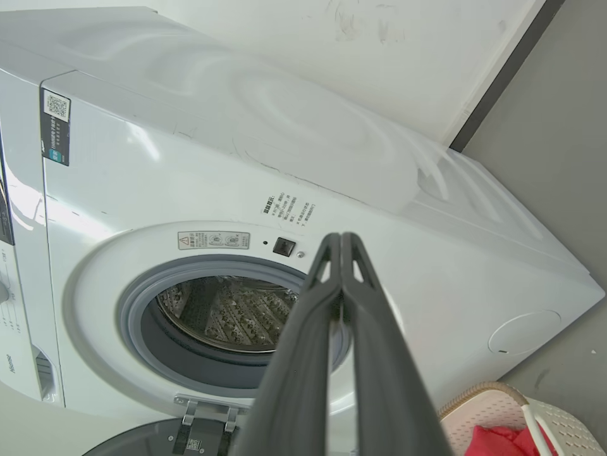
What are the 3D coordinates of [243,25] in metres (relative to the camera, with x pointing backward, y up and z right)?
(-0.772, 0.499, -0.148)

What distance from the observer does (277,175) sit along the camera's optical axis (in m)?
0.309

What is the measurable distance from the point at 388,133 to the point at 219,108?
1.294ft

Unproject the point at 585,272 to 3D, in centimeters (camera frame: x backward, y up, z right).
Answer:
(-43.9, -7.0, 44.6)

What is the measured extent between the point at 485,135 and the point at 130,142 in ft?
2.859

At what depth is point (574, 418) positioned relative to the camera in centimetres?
37.0

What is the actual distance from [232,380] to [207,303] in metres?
0.246

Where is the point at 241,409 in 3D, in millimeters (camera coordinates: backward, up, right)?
(-609, -346, -118)

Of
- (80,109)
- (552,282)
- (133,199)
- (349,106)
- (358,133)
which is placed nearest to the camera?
(80,109)

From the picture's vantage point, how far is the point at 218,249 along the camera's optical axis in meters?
0.392

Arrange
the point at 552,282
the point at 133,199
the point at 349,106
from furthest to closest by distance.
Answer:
1. the point at 349,106
2. the point at 552,282
3. the point at 133,199

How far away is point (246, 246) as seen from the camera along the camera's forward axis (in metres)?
0.388

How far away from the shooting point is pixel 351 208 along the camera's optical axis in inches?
12.83

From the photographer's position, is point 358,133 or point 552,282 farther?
point 358,133

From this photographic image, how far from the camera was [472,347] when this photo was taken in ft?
1.537

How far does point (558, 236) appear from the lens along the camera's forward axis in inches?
20.76

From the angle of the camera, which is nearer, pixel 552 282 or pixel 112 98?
pixel 112 98

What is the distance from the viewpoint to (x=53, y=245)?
0.374m

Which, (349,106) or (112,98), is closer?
(112,98)

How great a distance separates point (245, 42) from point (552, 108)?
74.4 centimetres

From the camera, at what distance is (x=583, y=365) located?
42.1cm

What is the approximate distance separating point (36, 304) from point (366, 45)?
83.2 centimetres

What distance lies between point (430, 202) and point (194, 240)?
1.000 ft
